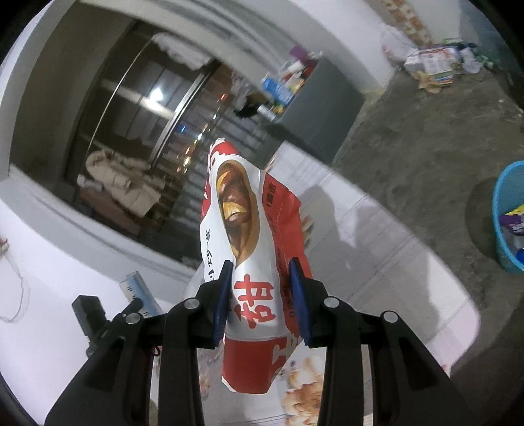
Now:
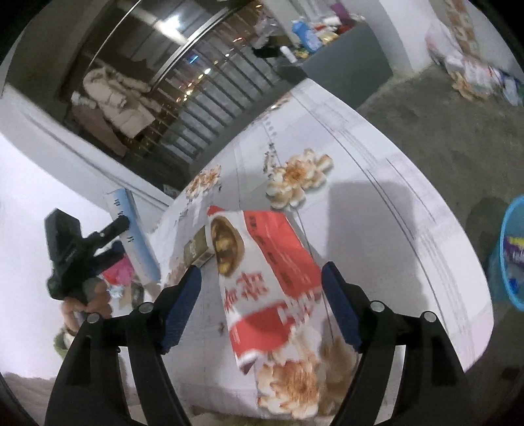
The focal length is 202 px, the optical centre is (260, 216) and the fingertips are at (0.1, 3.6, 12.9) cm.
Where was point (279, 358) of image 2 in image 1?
[296, 384]
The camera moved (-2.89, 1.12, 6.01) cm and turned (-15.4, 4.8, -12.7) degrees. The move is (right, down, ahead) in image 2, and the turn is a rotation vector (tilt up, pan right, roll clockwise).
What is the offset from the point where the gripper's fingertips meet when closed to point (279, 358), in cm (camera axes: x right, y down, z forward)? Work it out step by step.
Match in image 1: (296, 384)
Lens distortion: too large to triangulate
Depth: about 14.9 cm
Right of the camera: about 1.7 cm
Down from the camera: about 12.9 cm
Offset = (right, down, depth) - fingertips = (1.7, 12.9, 14.9) - (0.1, 3.6, 12.9) = (1.6, 9.3, 2.0) cm
Between the fingers? no
